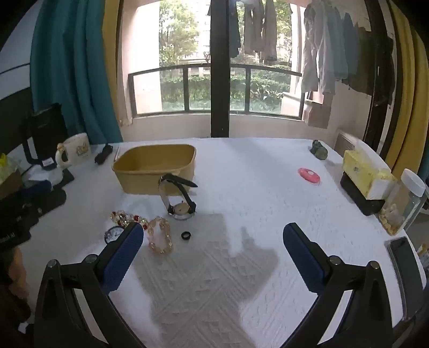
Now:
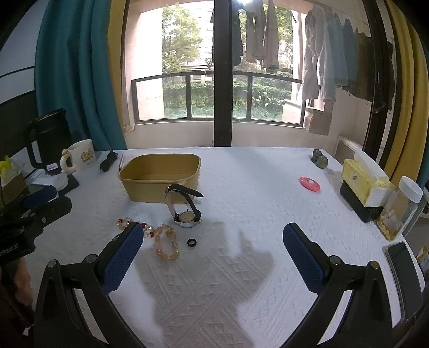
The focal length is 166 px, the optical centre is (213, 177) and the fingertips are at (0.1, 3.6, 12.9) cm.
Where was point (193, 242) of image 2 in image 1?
[187, 235]
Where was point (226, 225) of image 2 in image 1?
[223, 217]
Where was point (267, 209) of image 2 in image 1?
[266, 200]
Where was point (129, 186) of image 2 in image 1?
[122, 178]
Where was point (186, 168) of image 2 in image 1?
[181, 159]
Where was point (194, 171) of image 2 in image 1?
[188, 162]
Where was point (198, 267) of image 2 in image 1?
[193, 262]
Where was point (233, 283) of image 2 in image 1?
[229, 278]
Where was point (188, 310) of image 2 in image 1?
[182, 307]
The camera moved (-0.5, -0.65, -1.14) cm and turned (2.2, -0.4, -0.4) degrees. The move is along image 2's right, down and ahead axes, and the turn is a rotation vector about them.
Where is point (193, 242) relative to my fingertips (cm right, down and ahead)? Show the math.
Same point in image 1: (187, 235)
Lens distortion: small
With the camera's turn undone = (187, 235) rotated by (-2.2, 0.4, 0.4) degrees = (187, 242)
Parallax in x = 187 - 193 = -6 px, too small to triangulate
Depth ≈ 22.5 cm
Right of the camera ≈ -3.0 cm
Down from the camera ≈ 9.4 cm
From the fingertips = (right, down, depth) - fingertips = (-3.0, 9.4, 22.5) - (0.1, 3.6, 12.9) = (-3.1, 5.8, 9.6) cm
If I closed now, would that point be between the fingertips? no
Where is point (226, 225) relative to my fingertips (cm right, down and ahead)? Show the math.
Same point in image 1: (223, 217)
Lens distortion: small
With the camera's turn undone = (223, 217) rotated by (-2.2, 0.4, 0.4) degrees = (224, 224)
Parallax in x = 224 - 226 = -2 px, too small to triangulate
Depth ≈ 25.3 cm
Right of the camera ≈ 2.0 cm
Down from the camera ≈ 7.6 cm
From the fingertips = (right, down, depth) - fingertips = (2.0, 7.6, 25.3) - (0.1, 3.6, 12.9) = (1.9, 4.0, 12.4) cm
If I closed now, would that point be between the fingertips? no
